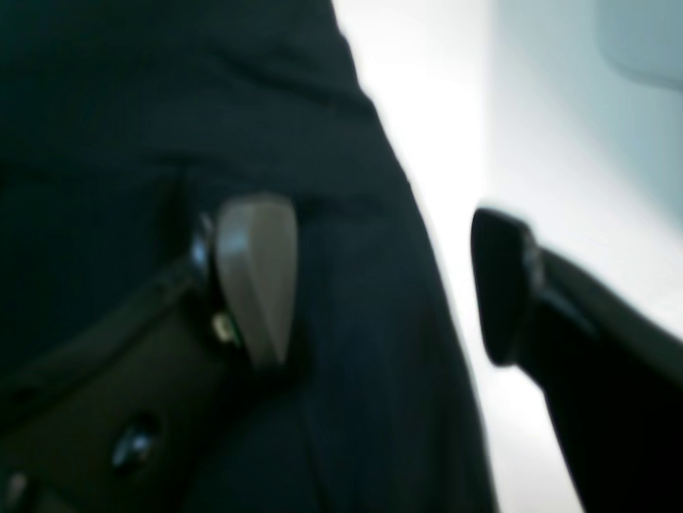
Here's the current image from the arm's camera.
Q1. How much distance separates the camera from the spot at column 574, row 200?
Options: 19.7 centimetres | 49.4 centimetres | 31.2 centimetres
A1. 19.7 centimetres

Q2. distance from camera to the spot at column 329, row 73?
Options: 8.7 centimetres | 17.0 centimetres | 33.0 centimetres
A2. 17.0 centimetres

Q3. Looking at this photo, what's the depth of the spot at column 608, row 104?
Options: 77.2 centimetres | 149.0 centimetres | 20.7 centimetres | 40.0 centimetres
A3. 20.7 centimetres

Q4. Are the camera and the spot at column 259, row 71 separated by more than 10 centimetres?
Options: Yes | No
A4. Yes

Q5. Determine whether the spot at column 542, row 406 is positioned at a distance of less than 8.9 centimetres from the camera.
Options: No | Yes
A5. No

